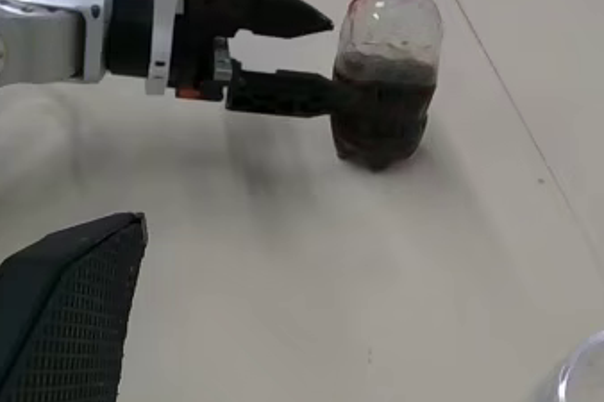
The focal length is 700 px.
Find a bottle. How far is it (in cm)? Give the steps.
Position in the image: (392, 31)
Opposite edges: (340, 45), (438, 58)
Size in the image = √((438 − 340)² + (58 − 45)²) = 99 px
Real size ≈ 6.0 cm
Distance = focal length × real size ÷ size in the image = 700 × 6.0 ÷ 99 = 42.4 cm
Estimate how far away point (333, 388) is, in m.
0.355
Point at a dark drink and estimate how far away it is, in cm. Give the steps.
Position in the image: (379, 129)
Opposite edges: (337, 111), (426, 117)
Size in the image = √((426 − 337)² + (117 − 111)²) = 89 px
Real size ≈ 5.9 cm
Distance = focal length × real size ÷ size in the image = 700 × 5.9 ÷ 89 = 46.4 cm
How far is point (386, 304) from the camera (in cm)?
39.6
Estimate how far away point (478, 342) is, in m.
0.380
